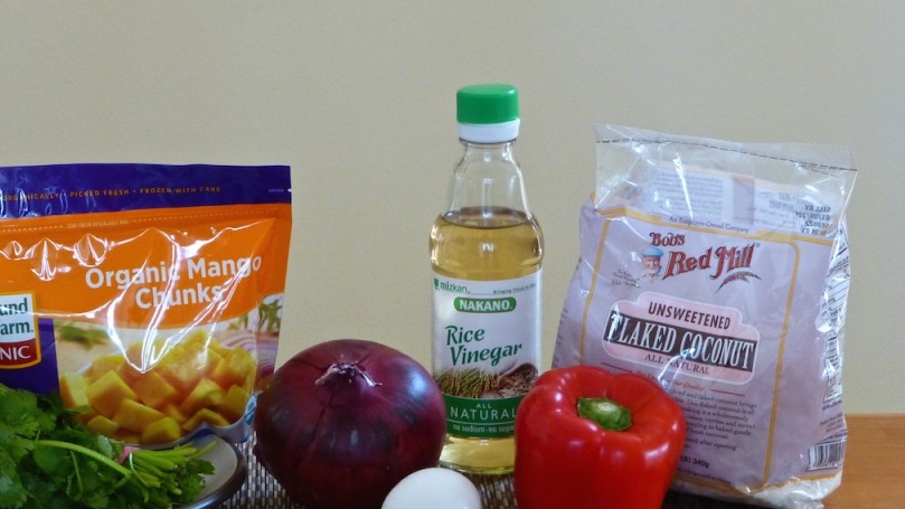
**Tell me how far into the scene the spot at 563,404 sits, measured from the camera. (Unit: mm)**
Along the camera's viewing axis, the spot at 563,404 is 885 mm out.

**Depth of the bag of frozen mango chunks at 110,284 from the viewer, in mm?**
In camera coordinates, the bag of frozen mango chunks at 110,284 has a depth of 976 mm.

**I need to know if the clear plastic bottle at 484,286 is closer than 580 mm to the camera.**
No.

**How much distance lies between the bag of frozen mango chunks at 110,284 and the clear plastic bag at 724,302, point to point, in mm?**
Going straight from the bag of frozen mango chunks at 110,284 to the clear plastic bag at 724,302 covers 333 mm.

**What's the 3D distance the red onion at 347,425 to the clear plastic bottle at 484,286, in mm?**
A string stretched from the red onion at 347,425 to the clear plastic bottle at 484,286 would measure 110 mm.

